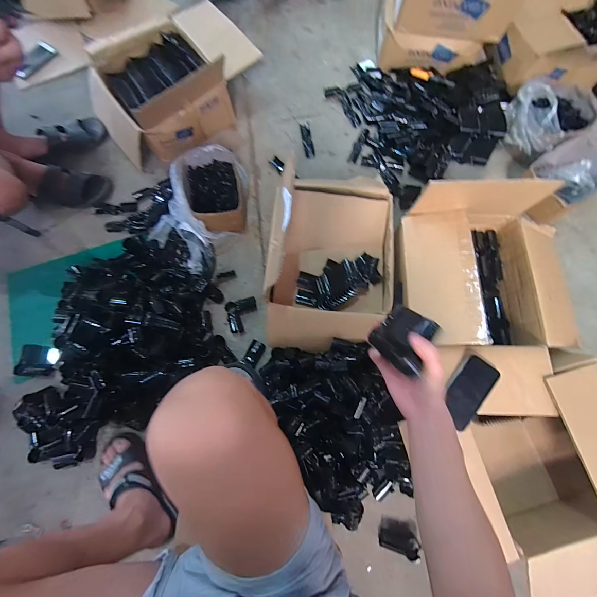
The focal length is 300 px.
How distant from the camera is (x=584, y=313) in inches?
29.89

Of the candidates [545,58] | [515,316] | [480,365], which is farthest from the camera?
[545,58]

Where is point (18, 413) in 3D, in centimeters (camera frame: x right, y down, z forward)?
(-63.5, 26.1, 67.4)

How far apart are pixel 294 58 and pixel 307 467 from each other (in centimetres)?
124.8

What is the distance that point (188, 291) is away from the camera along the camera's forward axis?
77.3cm

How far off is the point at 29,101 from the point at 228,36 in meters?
0.750

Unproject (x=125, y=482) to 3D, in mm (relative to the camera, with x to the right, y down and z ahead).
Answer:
(-358, 380, 613)

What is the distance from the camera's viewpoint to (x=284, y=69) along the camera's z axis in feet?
3.324

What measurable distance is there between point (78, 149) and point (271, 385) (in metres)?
0.939

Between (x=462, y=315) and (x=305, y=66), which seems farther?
(x=305, y=66)

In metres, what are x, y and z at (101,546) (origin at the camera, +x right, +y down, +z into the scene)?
(-0.320, 0.404, 0.482)

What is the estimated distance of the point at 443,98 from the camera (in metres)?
0.887

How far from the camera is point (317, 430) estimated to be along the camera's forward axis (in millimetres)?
622

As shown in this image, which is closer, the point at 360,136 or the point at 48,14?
the point at 360,136

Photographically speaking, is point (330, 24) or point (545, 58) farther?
point (330, 24)

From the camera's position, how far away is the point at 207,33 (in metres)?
0.883

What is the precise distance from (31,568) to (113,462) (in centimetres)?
27.0

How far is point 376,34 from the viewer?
1005 mm

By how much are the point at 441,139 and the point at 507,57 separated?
1.125 feet

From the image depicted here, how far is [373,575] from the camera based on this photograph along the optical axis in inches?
24.71

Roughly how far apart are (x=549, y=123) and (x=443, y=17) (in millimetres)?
411

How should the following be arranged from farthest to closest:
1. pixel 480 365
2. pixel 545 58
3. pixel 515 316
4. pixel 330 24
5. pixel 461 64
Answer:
1. pixel 330 24
2. pixel 461 64
3. pixel 545 58
4. pixel 515 316
5. pixel 480 365

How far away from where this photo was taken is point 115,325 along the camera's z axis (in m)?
0.651
